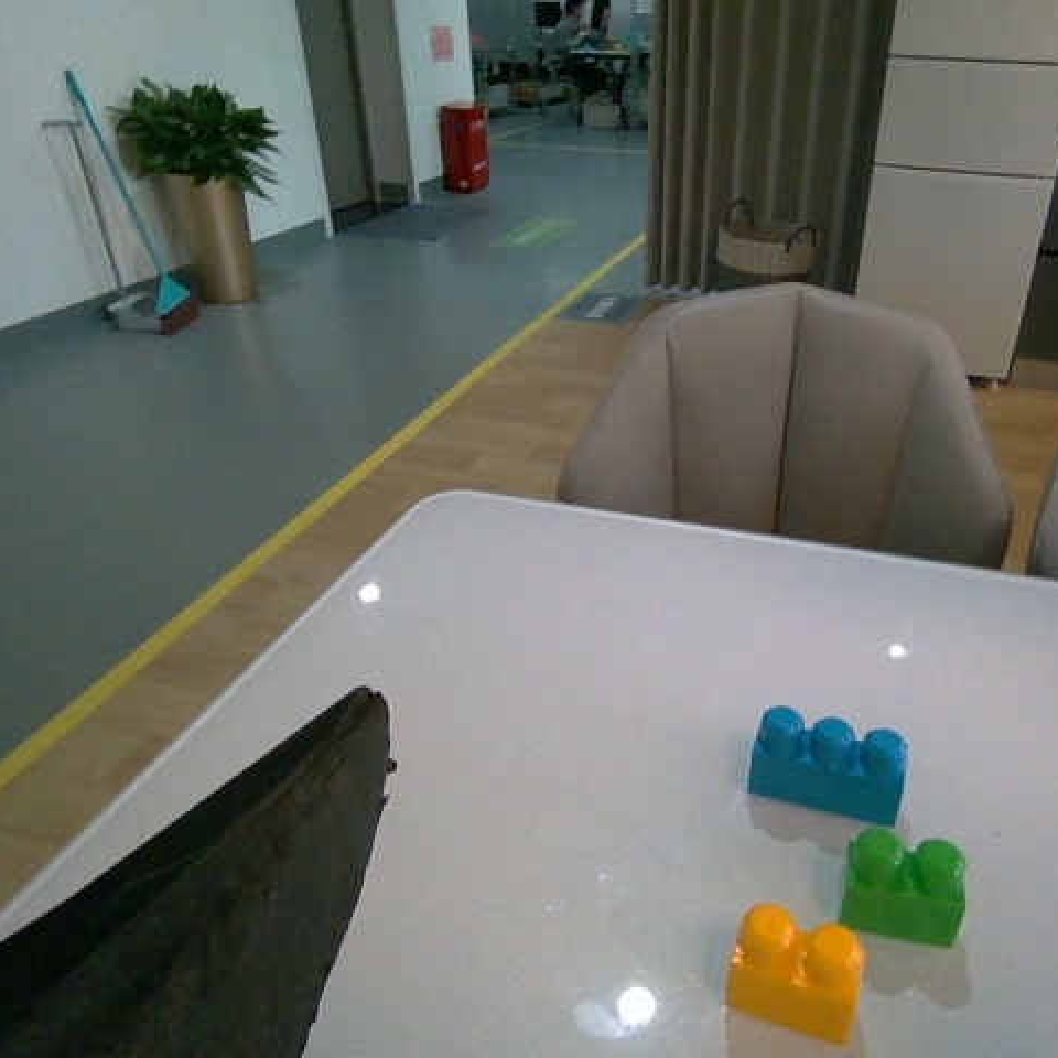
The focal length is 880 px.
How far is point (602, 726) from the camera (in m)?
0.64
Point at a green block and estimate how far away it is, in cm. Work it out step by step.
Pixel: (902, 893)
Opposite edges: (848, 874), (964, 897)
Size in pixels = sqrt((964 - 848)^2 + (897 - 874)^2) = 118 px
Physical size ≈ 6.1 cm
Distance = focal length * physical size / size in pixels = 880 * 6.1 / 118 = 45.5 cm
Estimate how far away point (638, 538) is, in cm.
85.9
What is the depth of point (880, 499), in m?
0.94
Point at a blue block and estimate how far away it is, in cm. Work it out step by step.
Pixel: (825, 770)
Opposite edges: (755, 747), (901, 780)
Size in pixels = sqrt((901 - 755)^2 + (780 - 747)^2) = 150 px
Physical size ≈ 9.0 cm
Distance = focal length * physical size / size in pixels = 880 * 9.0 / 150 = 52.8 cm
